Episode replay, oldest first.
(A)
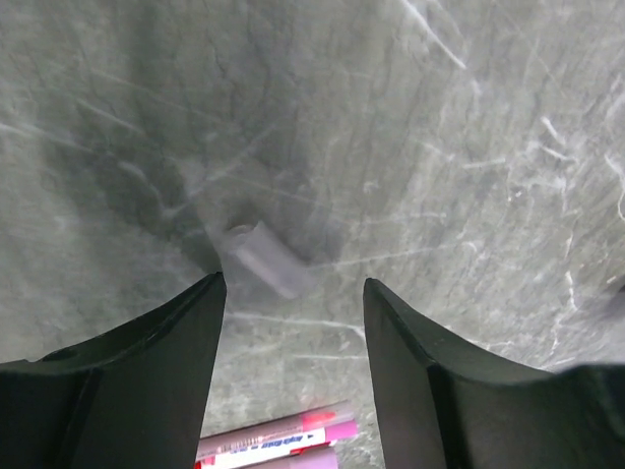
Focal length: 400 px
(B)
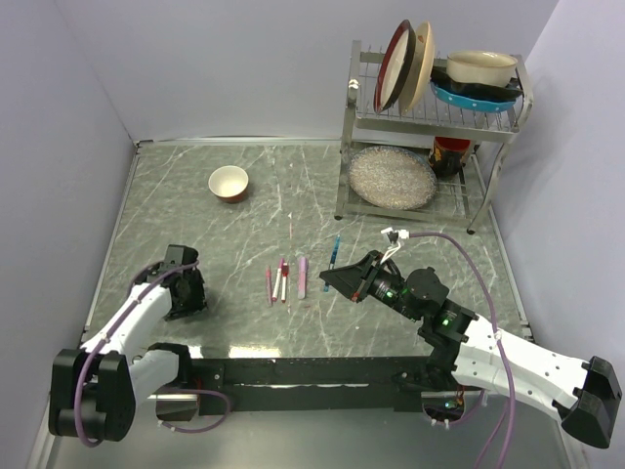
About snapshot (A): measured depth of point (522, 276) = 0.241m
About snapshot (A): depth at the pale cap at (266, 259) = 0.154m
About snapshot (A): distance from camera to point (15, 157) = 0.098m
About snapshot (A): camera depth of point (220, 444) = 0.258m
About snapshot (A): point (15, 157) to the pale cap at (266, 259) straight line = 0.084m
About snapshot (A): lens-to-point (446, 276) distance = 0.210m
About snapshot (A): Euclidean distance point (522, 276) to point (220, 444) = 0.219m
